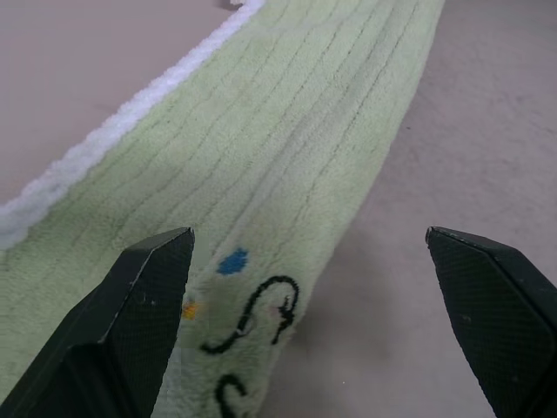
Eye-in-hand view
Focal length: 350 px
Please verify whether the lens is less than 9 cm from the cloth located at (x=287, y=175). no
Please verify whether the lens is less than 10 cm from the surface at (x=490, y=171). no
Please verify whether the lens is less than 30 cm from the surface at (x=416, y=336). yes
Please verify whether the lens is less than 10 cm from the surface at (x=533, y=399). yes
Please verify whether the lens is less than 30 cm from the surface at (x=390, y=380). yes
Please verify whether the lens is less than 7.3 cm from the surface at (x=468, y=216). no
